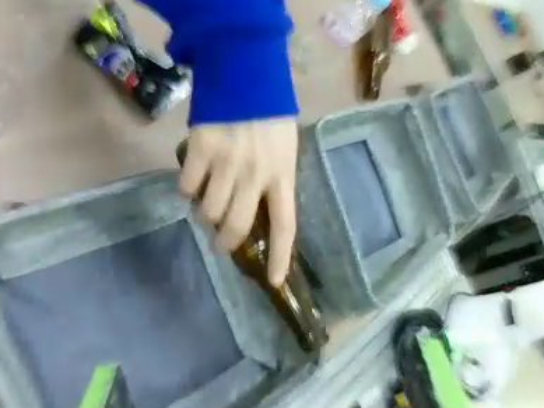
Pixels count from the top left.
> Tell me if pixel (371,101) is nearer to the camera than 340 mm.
No
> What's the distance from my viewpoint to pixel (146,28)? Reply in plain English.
The camera is 557 mm from pixel (146,28).
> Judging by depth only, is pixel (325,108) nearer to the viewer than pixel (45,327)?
No
